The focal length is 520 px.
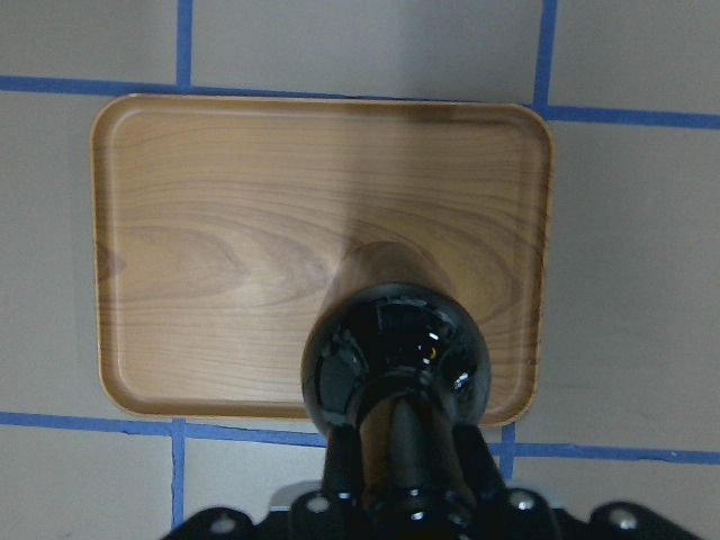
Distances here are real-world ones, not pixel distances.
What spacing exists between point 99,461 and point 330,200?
0.26m

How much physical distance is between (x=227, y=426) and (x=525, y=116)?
305 millimetres

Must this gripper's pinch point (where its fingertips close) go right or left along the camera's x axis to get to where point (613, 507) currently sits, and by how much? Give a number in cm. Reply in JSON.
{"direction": "right", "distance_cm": 4.0}

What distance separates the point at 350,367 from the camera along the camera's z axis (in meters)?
0.19

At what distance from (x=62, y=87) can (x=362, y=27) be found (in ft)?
0.69

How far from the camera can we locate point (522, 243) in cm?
36.2

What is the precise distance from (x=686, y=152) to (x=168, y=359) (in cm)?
39.2

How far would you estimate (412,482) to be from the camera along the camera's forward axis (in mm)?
120

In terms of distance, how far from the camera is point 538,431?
1.259 feet

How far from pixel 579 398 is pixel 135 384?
0.33 m

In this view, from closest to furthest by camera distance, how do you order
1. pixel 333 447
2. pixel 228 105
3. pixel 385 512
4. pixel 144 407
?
pixel 385 512 < pixel 333 447 < pixel 228 105 < pixel 144 407

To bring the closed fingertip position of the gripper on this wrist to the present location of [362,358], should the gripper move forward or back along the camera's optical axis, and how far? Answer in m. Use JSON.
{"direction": "forward", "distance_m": 0.026}

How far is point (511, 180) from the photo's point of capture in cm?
35.7

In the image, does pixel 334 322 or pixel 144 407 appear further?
pixel 144 407

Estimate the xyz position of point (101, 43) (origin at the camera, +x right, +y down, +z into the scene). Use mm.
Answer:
(-178, -153, 350)

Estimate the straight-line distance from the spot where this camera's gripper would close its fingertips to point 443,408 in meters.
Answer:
0.02

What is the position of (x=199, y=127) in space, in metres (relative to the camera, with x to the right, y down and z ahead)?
(-0.113, -0.096, 0.355)

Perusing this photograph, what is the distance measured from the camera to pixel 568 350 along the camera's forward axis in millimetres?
375

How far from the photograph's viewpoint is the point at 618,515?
0.11 metres

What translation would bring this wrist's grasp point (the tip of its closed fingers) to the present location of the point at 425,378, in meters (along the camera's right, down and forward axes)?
(0.009, -0.021, 0.016)

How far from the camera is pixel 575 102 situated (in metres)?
0.35

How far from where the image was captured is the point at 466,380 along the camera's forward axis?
194mm

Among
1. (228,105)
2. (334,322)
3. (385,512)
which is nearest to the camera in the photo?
(385,512)

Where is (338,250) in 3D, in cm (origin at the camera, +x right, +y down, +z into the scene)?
(-1.9, -1.3, 36.4)

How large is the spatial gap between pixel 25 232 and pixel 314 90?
0.23 m

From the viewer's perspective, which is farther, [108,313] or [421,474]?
[108,313]

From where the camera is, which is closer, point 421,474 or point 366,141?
point 421,474
